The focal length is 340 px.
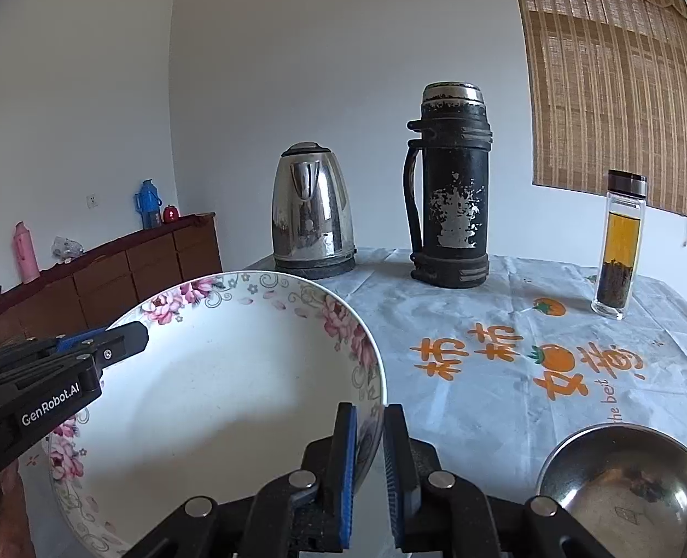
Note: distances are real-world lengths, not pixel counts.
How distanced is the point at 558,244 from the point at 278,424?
6.064 ft

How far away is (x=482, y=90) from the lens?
1444mm

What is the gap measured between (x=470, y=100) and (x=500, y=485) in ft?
1.626

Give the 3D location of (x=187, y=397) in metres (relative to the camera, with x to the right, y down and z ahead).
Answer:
(-0.085, 0.061, 0.159)

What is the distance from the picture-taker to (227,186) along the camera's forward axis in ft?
7.582

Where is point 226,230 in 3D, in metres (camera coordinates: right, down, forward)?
(-0.893, -0.384, 2.451)

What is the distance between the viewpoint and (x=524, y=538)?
0.161 feet

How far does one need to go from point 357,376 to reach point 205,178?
2.607 meters

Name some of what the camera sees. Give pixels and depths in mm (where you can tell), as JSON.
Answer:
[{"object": "steel kettle", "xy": [313, 209], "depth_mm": 593}, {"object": "tea bottle", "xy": [619, 245], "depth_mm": 362}, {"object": "worn black flask", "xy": [449, 184], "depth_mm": 476}, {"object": "worktop", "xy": [470, 326], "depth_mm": 389}, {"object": "steel bowl", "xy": [634, 506]}]

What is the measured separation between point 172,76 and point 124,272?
1756 mm

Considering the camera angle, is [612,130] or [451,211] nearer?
[451,211]

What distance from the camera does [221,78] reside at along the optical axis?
2032 mm

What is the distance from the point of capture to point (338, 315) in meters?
0.166

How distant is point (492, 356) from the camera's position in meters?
0.323

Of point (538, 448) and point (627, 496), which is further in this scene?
point (538, 448)

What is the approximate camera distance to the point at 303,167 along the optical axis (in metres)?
0.558

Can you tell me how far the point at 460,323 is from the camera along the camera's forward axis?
0.399 metres

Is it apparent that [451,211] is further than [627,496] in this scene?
Yes
